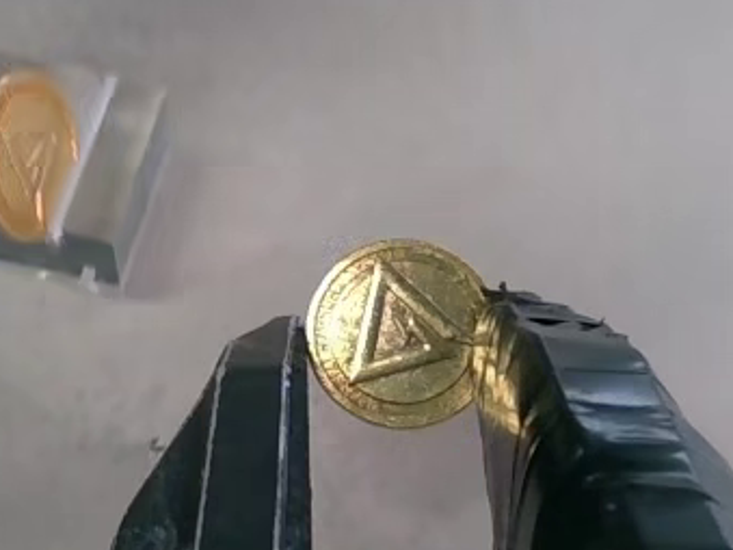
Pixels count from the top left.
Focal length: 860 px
estimated depth of pixel (61, 263)	0.133 m
distant one of pixel (76, 167), pixel (522, 310)	Pixel (76, 167)
depth gap pixel (411, 105) vs pixel (375, 375)	0.066 m
